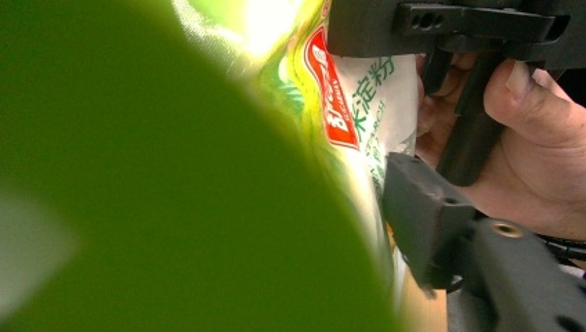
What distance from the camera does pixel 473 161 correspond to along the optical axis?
16.6 cm

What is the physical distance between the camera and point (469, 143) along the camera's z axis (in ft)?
0.532

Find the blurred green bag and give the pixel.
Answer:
(208, 172)

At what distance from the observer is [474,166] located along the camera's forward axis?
0.551 feet

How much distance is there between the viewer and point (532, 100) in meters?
0.122

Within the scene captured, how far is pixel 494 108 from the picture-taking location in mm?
127

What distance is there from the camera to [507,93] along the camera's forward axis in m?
0.123

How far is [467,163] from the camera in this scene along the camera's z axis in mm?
168
